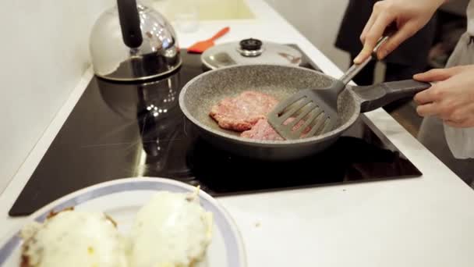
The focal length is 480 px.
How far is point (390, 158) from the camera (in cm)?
66.8
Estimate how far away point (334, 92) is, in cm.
71.7
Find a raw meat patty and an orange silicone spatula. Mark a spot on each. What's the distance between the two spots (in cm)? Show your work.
Raw meat patty: pixel (268, 130), depth ≈ 68.6 cm
Orange silicone spatula: pixel (206, 42), depth ≈ 108.4 cm
Difference across the image ≈ 23.1 cm
Depth difference = 108.4 − 68.6 = 39.8 cm
Distance = √(difference across the image² + depth difference²) = √(23.1² + 39.8²) = 46.0 cm
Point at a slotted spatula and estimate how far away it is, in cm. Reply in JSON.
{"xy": [314, 106], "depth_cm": 70.1}
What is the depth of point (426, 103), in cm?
69.7
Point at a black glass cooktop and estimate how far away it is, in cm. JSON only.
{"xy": [181, 151], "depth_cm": 68.3}
